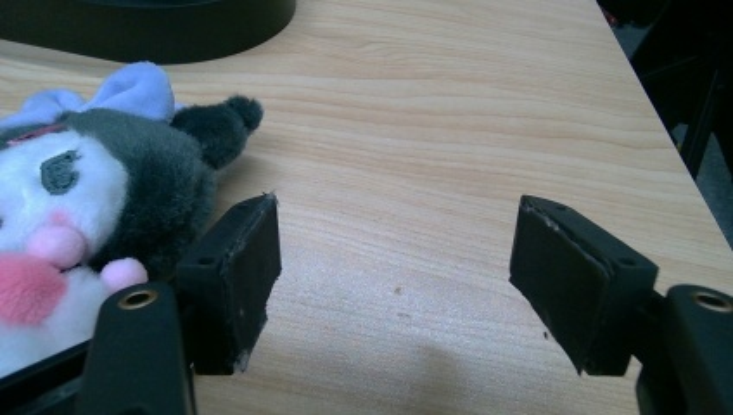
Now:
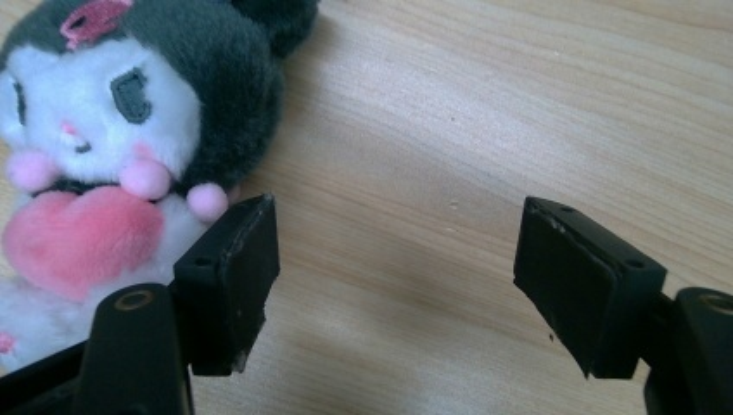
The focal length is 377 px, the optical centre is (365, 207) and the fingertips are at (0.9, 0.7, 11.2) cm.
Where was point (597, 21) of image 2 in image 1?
[478, 141]
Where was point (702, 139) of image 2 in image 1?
[598, 207]
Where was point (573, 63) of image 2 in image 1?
[470, 168]
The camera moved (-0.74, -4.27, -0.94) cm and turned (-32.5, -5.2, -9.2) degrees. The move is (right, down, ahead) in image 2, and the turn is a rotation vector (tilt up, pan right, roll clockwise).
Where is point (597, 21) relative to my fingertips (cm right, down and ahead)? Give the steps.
Match in image 1: (478, 141)
Lens distortion: small
Corrected for the turn = (478, 141) rotated by (32.5, 5.2, 9.2) degrees = (595, -112)
Shift in y = -112 - 21 = -133 px
Pixels from centre = -112 - 207 = -319 px
Depth = (focal length * move down - pixels from centre * move ahead) / shift = (377 * (-4.27) - (-319) * (-0.94)) / (-133) = (-1609.79 - 299.86) / (-133) = -1909.65 / (-133) = 14.4 cm
Right of the camera = (x - centre x) * depth / focal length = (597 - 365) * 14.4 / 377 = 8.9 cm
Down from the camera = (y - centre y) * depth / focal length = (21 - 207) * 14.4 / 377 = -7.1 cm
From the fingertips = (right, down, depth) - fingertips = (8.9, -7.1, 14.4) - (0.9, 0.7, 11.2) = (8.0, -7.8, 3.2) cm
Would the fingertips close on that exact spot? no
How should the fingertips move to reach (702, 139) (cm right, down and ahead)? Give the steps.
Match in image 1: (598, 207)
Lens distortion: small
Corrected for the turn = (598, 207) rotated by (32.5, 5.2, 9.2) degrees = (706, 13)
Shift in y = 13 - 139 = -126 px
Pixels from centre = 13 - 207 = -194 px
Depth = (focal length * move down - pixels from centre * move ahead) / shift = (377 * (-4.27) - (-194) * (-0.94)) / (-126) = (-1609.79 - 182.36) / (-126) = -1792.15 / (-126) = 14.2 cm
Right of the camera = (x - centre x) * depth / focal length = (702 - 365) * 14.2 / 377 = 12.7 cm
Down from the camera = (y - centre y) * depth / focal length = (139 - 207) * 14.2 / 377 = -2.6 cm
From the fingertips = (right, down, depth) - fingertips = (12.7, -2.6, 14.2) - (0.9, 0.7, 11.2) = (11.8, -3.3, 3.0) cm
Would the fingertips close on that exact spot? no
